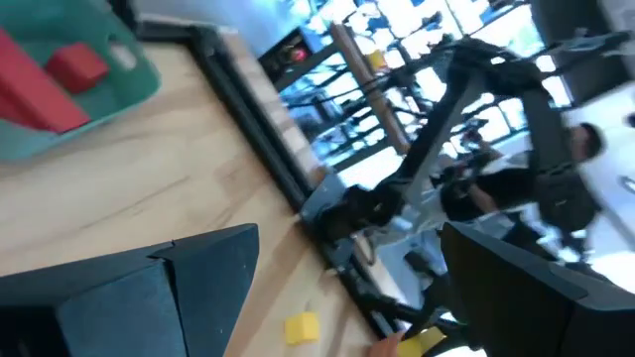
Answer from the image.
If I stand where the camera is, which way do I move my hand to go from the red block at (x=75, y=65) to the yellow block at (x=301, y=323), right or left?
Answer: right
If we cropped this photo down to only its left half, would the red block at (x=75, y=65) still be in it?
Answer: yes
